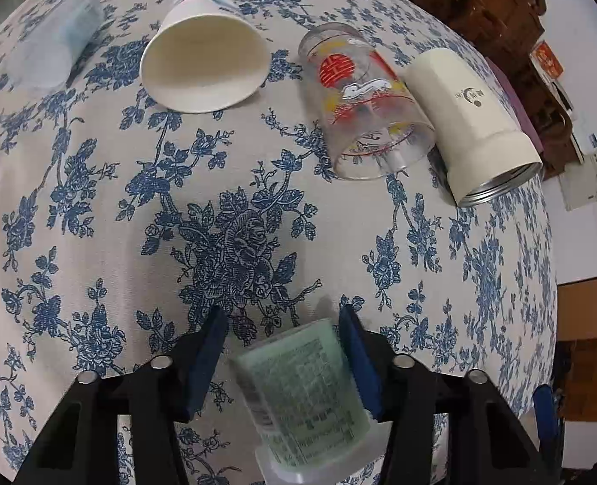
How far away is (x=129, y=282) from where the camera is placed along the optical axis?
0.111 meters

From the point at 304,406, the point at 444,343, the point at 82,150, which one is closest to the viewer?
the point at 304,406

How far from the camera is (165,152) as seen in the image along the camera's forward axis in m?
0.131

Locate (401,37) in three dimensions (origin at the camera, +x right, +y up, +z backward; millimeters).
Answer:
(150, 288, -267)

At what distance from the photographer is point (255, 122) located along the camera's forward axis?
6.09 inches

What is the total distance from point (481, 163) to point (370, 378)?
162mm

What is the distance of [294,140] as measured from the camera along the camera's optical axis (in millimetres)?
161

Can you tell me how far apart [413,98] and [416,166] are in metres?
0.080

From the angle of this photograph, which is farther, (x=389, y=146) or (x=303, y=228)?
(x=389, y=146)

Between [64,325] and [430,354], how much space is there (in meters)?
0.235

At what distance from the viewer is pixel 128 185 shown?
0.120 metres

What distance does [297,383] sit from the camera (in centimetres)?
8.8

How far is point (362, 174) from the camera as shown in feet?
0.562

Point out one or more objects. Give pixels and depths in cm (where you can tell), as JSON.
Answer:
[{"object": "frosted plastic cup", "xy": [54, 40]}, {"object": "clear glass", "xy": [365, 103]}, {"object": "cream steel-lined tumbler", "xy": [474, 125], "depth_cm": 15.0}, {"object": "floral tablecloth", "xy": [112, 210], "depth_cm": 11.4}, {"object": "white paper cup", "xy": [204, 64], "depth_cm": 11.8}]

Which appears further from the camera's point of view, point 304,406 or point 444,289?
point 444,289

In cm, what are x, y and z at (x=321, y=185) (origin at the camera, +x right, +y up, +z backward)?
(1.4, 3.5, -16.0)

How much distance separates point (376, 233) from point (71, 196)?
189mm

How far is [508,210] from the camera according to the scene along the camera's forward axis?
10.03 inches
